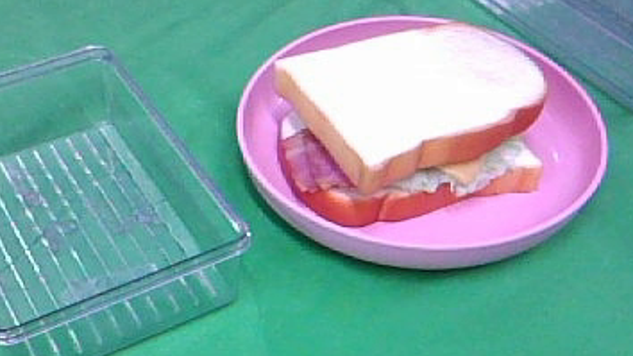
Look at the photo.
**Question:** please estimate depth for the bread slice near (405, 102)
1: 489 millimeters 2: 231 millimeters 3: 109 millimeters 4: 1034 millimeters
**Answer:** 1

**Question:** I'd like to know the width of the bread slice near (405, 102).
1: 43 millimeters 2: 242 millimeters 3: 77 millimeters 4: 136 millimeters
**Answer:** 4

